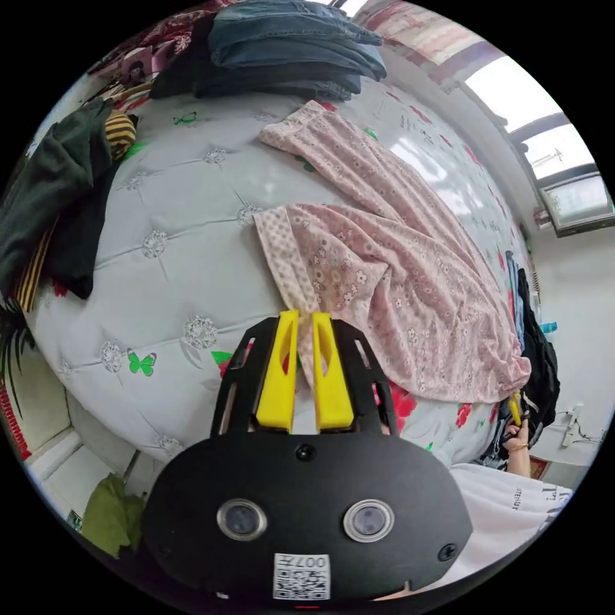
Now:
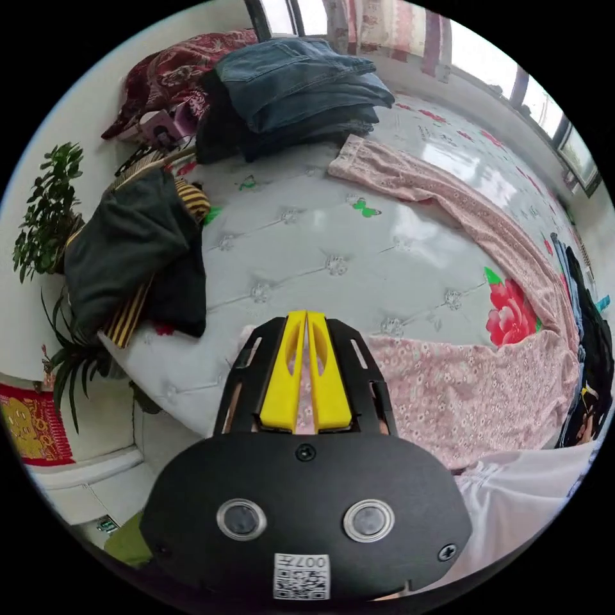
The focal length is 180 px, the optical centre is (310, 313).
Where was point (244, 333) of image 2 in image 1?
[129, 295]
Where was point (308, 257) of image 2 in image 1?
[221, 203]
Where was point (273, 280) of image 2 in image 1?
[171, 228]
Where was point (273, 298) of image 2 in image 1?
[165, 252]
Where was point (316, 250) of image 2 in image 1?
[233, 196]
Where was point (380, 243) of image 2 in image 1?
[317, 201]
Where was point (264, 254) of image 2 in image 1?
[171, 195]
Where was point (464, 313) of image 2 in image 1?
[405, 303]
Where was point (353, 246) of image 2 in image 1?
[282, 198]
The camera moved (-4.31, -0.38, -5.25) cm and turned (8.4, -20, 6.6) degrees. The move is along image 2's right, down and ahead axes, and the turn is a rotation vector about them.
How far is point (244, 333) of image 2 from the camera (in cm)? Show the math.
Match in image 1: (129, 295)
Lens distortion: too large to triangulate
Depth ≈ 24.2 cm
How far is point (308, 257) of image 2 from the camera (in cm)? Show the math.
Match in image 1: (221, 203)
Lens distortion: too large to triangulate
Depth ≈ 26.0 cm
